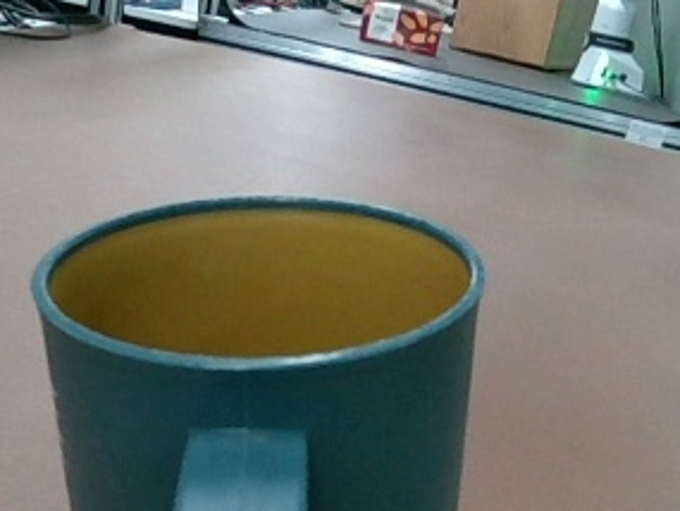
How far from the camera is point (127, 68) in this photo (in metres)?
1.107

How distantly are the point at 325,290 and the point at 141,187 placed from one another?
0.428 meters

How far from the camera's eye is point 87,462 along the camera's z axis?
14.8cm

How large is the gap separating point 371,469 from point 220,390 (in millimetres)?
28

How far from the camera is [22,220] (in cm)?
48.5

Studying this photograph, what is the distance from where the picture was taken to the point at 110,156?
676 mm

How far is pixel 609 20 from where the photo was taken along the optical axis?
254.0 centimetres

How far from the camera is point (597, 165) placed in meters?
1.139

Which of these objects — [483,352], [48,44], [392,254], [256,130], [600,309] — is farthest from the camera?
[48,44]

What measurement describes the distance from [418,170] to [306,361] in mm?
732

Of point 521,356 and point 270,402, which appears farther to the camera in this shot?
point 521,356

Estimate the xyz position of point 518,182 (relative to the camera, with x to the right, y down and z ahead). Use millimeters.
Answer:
(174, -70, 918)

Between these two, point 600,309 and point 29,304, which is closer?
point 29,304

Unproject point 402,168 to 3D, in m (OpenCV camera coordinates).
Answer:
(0.056, -0.078, 0.854)

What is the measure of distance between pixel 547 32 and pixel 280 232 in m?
2.649

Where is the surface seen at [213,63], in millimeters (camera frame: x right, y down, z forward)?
(-177, -265, 1306)

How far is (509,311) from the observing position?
51.7 cm

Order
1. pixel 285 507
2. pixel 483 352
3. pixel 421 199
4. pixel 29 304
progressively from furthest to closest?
pixel 421 199
pixel 483 352
pixel 29 304
pixel 285 507

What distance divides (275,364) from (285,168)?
0.624 metres

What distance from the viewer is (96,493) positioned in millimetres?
149

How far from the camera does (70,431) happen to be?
0.494 ft

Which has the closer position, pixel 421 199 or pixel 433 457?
pixel 433 457

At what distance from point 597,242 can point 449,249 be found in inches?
23.33
